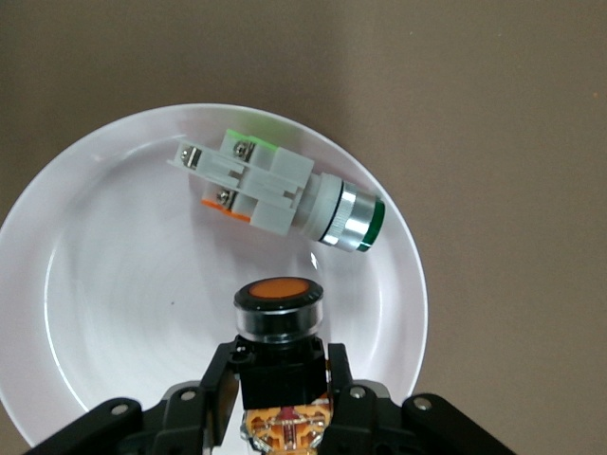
Guess how far the switch at (279, 305) is from the lens. I need it in cm. Round it. Number only.
Answer: 13
Distance from camera to the plate at (105, 283): does it exceed 7.7 cm? Return a boolean.
Answer: true
What's the camera's distance to point (250, 378) (cm)? Round it. Number only.
Answer: 13
